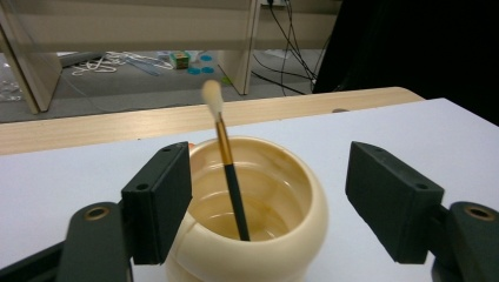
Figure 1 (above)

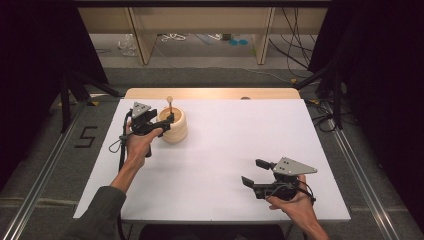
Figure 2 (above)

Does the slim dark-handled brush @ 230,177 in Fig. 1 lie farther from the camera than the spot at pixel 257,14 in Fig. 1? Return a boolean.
false
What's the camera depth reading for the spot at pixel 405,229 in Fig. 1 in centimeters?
about 7.2cm
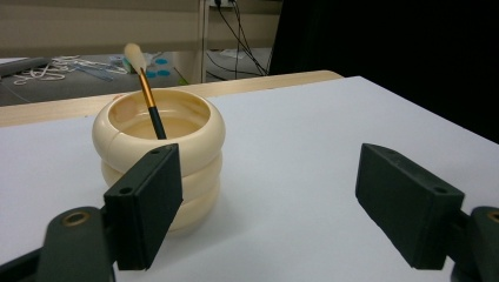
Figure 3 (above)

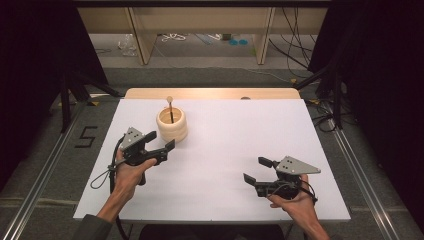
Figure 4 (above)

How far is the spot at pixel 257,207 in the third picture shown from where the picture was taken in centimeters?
about 26.5cm
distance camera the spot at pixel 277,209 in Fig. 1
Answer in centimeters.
about 20.3cm
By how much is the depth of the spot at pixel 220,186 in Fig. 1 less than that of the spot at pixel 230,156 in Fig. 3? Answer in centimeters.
12.1cm
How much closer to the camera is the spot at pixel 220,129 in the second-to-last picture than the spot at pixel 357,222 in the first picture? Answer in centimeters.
4.9cm
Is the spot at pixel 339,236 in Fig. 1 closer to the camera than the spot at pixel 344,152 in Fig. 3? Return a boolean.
true
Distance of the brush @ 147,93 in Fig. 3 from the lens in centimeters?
about 22.3cm
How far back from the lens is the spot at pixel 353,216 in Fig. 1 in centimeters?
about 26.2cm
